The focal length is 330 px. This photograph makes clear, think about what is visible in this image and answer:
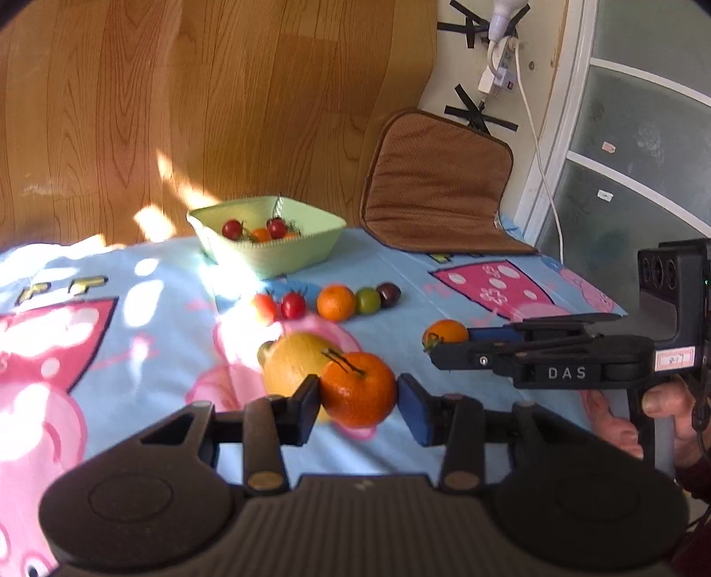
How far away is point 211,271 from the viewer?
0.361 m

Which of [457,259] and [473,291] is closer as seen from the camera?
[473,291]

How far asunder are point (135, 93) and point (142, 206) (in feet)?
0.595

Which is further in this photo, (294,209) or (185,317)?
(294,209)

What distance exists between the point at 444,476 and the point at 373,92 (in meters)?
0.555

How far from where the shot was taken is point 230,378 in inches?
9.50

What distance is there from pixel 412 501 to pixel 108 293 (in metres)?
0.381

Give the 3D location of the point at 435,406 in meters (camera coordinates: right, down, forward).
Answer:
(0.025, 0.035, 0.109)

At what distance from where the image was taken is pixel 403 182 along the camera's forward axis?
1.951ft

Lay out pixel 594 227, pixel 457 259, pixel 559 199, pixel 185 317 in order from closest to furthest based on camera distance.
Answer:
pixel 185 317, pixel 457 259, pixel 594 227, pixel 559 199

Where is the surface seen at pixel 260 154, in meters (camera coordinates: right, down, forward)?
(-0.162, -0.237, 0.466)

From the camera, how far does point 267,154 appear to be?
47.1 cm

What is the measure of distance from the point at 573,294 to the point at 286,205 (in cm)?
51.7

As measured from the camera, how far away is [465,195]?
0.679 m

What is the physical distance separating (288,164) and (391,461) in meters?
0.467

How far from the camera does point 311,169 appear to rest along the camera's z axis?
523mm

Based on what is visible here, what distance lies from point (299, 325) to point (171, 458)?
0.822 feet

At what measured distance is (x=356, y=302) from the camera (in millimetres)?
332

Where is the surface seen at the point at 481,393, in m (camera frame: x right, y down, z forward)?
(0.107, 0.080, 0.280)

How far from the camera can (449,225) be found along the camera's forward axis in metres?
0.662

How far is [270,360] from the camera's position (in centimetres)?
20.4

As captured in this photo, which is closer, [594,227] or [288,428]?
[288,428]

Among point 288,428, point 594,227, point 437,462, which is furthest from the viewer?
point 594,227
